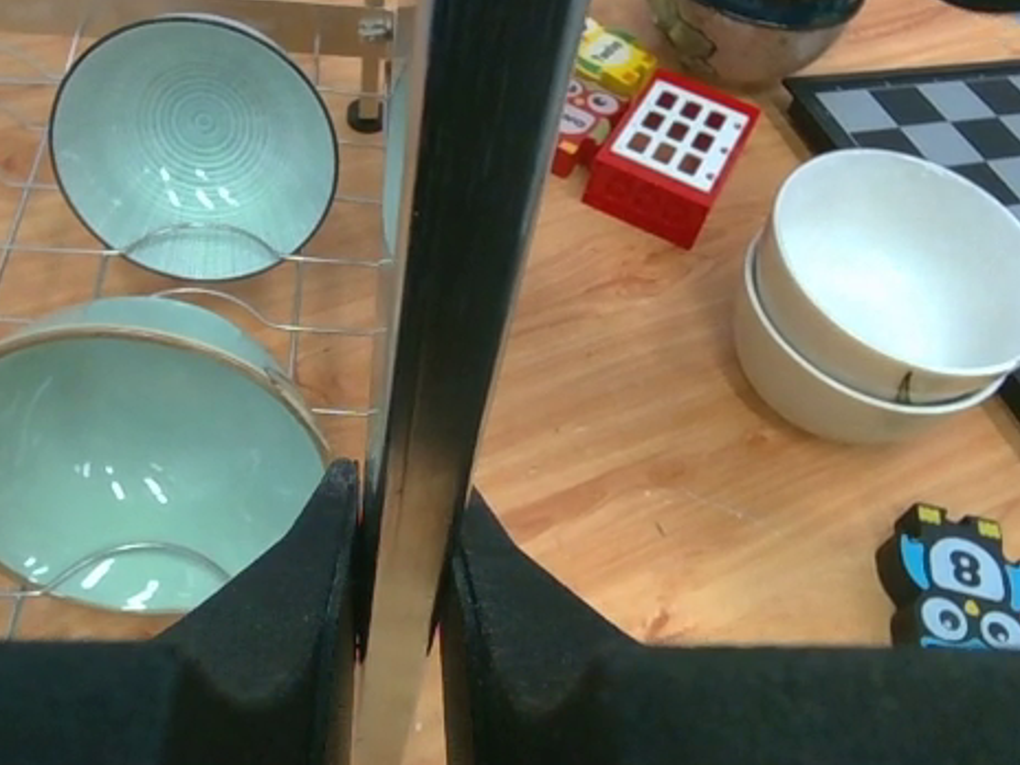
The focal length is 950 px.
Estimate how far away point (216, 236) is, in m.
0.395
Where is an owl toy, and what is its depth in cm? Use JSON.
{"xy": [957, 588], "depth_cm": 37.2}
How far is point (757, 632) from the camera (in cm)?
37.2
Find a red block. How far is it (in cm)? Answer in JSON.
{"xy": [667, 159], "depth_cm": 48.7}
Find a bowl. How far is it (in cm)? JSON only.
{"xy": [122, 436], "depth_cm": 27.8}
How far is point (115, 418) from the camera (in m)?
0.275
